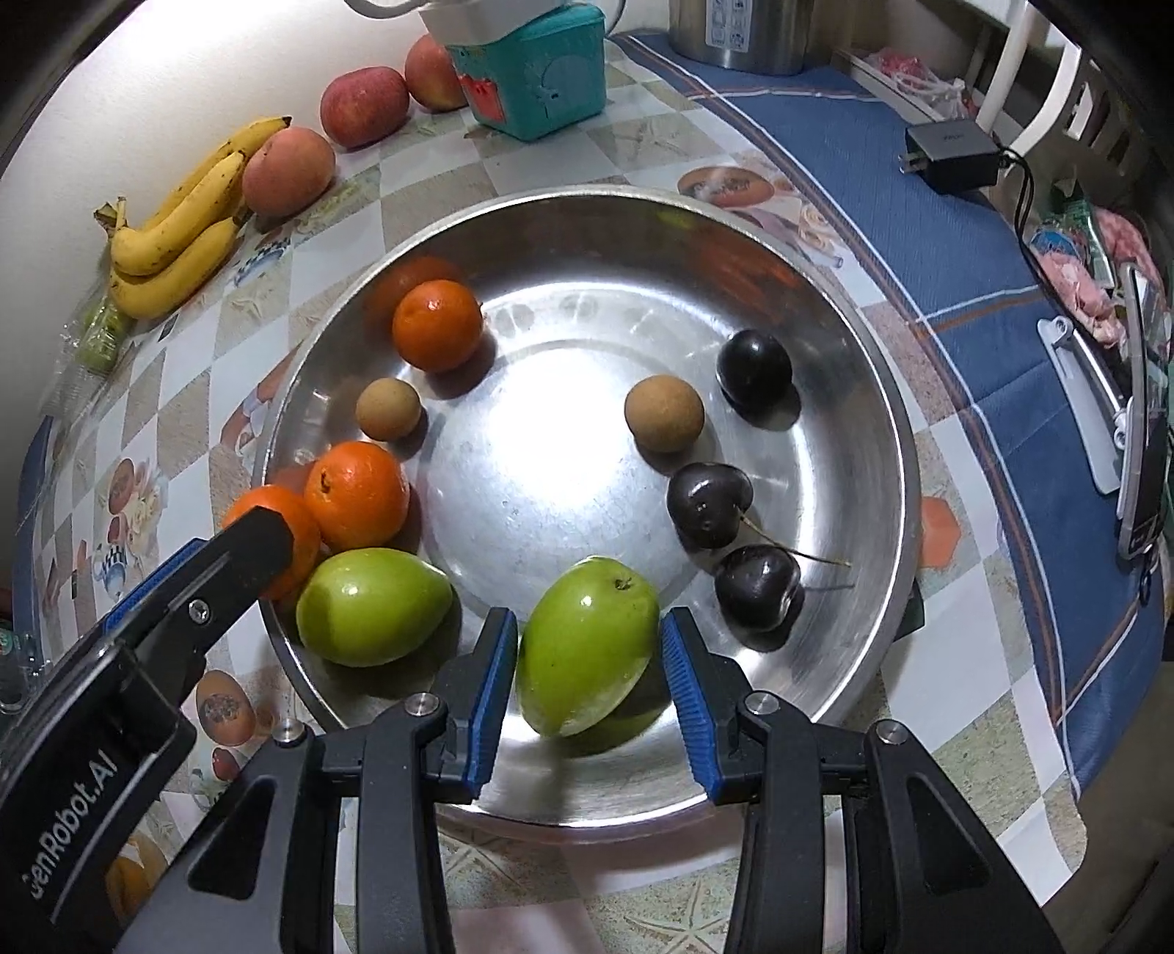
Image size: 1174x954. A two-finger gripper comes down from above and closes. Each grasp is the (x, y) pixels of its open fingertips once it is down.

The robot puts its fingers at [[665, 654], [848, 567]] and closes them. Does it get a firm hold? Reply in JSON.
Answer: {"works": false, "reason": "blocked"}

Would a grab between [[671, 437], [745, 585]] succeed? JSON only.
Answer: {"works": false, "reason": "finger_hits_object"}

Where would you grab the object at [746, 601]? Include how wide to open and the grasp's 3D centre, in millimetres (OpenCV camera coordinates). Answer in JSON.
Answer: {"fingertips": [[689, 656], [756, 445]], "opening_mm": 75, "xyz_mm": [46, 14, 142]}

